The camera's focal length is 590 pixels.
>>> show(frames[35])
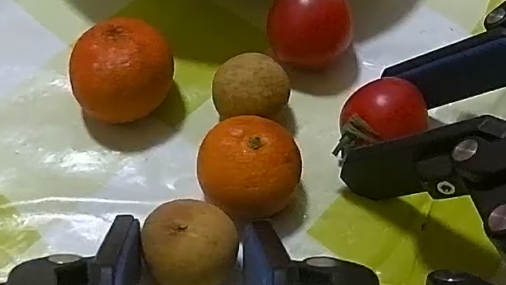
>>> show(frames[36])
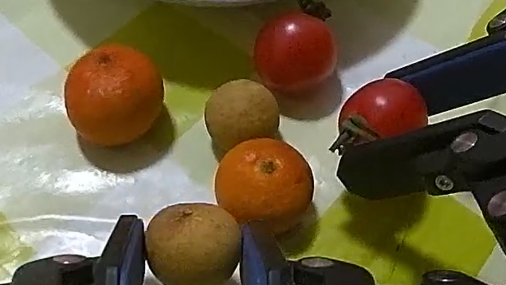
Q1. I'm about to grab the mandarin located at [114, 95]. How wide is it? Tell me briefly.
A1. 0.034 metres, roughly.

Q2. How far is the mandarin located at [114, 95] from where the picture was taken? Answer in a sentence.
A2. I'd estimate 0.190 metres.

